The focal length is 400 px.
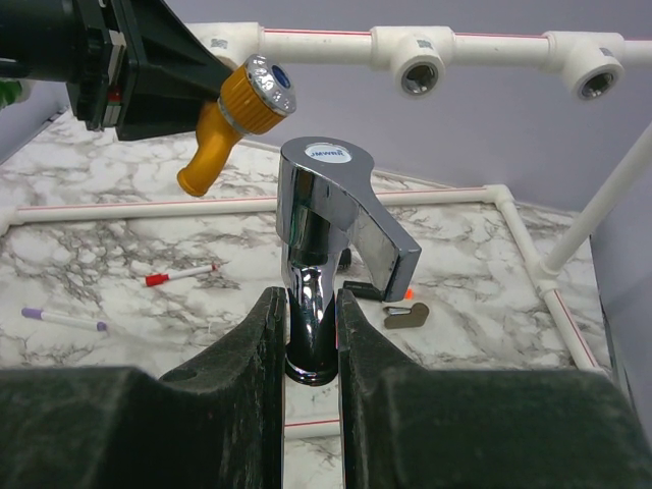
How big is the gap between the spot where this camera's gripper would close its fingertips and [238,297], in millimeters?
478

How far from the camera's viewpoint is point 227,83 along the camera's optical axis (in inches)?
8.40

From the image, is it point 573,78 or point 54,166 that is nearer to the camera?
point 573,78

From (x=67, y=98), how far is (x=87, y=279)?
534 mm

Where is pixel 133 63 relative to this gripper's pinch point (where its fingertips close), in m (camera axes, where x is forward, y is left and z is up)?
(0.058, 0.097, 0.116)

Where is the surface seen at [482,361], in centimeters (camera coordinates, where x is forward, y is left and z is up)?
(56.1, -21.6, -16.1)

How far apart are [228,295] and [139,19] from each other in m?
0.436

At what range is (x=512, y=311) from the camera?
61.5 centimetres

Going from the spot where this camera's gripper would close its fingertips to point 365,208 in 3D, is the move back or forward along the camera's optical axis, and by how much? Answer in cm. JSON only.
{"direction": "back", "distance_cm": 5.1}

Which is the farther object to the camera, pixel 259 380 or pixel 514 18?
pixel 514 18

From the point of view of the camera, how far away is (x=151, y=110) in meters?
0.257

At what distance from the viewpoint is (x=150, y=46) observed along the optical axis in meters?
0.222

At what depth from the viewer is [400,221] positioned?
0.717m

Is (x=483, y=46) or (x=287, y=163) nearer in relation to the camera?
(x=287, y=163)

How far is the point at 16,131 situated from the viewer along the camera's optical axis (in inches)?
32.73

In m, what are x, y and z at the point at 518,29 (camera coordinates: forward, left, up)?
(0.547, -0.262, 0.303)

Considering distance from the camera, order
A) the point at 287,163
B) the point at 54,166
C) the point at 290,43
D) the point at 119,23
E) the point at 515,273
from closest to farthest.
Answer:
1. the point at 287,163
2. the point at 119,23
3. the point at 290,43
4. the point at 515,273
5. the point at 54,166

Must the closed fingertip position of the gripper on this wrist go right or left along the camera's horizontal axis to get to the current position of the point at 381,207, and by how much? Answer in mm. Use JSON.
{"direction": "right", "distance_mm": 19}

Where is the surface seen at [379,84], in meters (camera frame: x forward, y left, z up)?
(0.667, -0.084, 0.274)

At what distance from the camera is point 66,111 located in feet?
2.859

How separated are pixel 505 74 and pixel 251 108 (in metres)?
0.532

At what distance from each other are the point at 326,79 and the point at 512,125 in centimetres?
32.5

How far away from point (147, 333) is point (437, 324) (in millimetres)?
420

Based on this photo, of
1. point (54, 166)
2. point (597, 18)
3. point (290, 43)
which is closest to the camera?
point (290, 43)

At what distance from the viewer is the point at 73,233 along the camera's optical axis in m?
0.664

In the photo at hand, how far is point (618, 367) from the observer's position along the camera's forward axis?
584 millimetres
